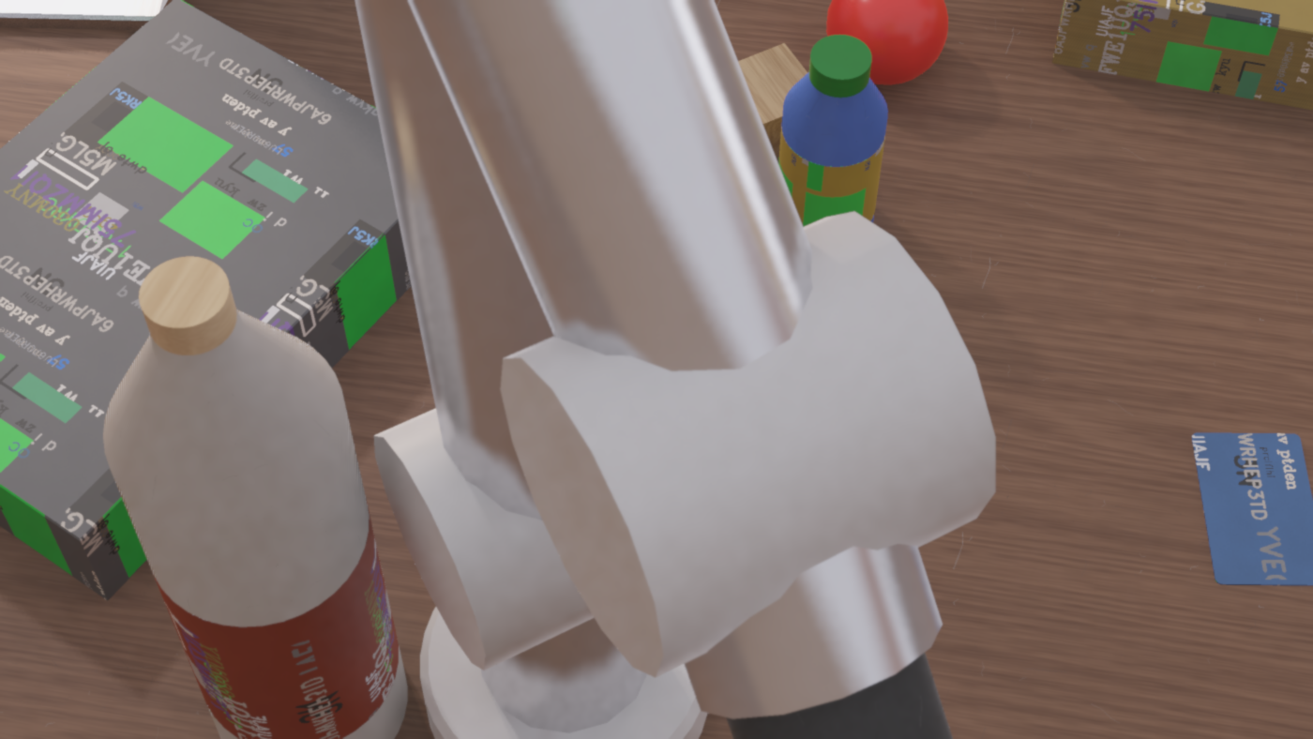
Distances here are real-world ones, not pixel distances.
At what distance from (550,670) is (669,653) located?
0.299 meters

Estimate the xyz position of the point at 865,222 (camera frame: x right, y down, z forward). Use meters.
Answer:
(0.060, -0.042, 0.587)

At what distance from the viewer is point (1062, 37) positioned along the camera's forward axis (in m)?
1.151

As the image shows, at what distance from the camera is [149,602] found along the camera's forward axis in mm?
971

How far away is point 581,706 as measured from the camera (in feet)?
2.876

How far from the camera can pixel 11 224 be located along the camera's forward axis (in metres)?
1.028

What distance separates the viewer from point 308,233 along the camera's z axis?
1.025 meters

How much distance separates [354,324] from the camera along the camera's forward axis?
104.5 centimetres

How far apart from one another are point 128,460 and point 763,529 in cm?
28.2

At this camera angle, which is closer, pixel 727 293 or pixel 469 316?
pixel 727 293

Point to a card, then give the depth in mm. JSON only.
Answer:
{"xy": [1256, 507], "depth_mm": 1000}

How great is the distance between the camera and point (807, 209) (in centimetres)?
105.8

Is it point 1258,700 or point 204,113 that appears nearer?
point 1258,700

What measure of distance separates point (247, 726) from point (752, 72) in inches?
17.72

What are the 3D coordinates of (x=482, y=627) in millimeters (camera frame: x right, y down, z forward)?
(-64, 95, 755)

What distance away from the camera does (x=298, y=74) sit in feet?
3.564

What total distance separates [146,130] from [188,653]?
0.335m
